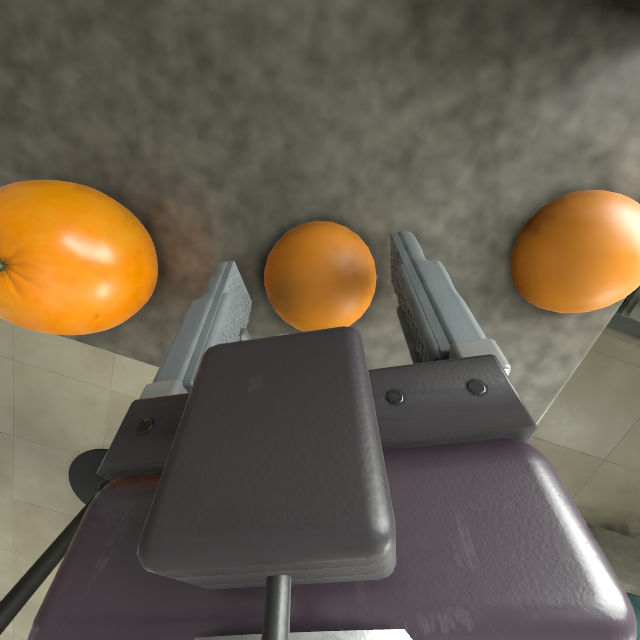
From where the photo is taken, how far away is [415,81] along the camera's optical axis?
15.0cm

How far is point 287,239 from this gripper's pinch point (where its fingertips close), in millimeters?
25

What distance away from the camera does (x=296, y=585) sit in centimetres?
4.7

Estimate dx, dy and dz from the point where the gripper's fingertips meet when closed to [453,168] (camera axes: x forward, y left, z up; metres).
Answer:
(0.005, -0.074, 0.056)

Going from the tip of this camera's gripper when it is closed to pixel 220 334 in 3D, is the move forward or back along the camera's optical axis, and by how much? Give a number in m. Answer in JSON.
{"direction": "back", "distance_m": 0.040}

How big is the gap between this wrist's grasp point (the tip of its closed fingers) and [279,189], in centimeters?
5.4

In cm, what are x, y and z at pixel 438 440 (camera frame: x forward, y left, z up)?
(6.0, -2.4, -2.4)

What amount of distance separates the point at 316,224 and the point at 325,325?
0.056 metres

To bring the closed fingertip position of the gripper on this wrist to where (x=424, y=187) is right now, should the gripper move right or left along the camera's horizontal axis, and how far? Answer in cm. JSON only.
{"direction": "right", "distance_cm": 6.0}

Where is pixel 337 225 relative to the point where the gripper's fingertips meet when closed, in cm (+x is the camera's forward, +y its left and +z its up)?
(1.1, -1.2, 2.7)

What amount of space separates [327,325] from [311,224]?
0.057 meters

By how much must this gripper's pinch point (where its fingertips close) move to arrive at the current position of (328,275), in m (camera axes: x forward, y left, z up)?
(-0.004, -0.007, -0.003)

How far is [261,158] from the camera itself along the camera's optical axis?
0.165m

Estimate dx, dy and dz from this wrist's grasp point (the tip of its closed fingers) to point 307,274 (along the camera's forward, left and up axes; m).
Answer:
(-0.003, 0.004, -0.003)

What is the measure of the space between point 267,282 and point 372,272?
5.9cm

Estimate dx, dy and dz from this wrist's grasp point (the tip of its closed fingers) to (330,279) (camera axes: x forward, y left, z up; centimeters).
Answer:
(-0.3, -0.8, -0.5)

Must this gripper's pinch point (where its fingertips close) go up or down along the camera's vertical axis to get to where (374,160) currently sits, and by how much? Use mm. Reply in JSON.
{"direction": "up", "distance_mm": 60}

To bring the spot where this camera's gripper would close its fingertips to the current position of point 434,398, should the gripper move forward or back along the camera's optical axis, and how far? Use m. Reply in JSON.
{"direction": "back", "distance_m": 0.090}

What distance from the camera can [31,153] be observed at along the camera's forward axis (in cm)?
17.1

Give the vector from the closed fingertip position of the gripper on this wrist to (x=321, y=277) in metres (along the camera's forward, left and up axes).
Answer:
(-0.004, -0.003, -0.004)
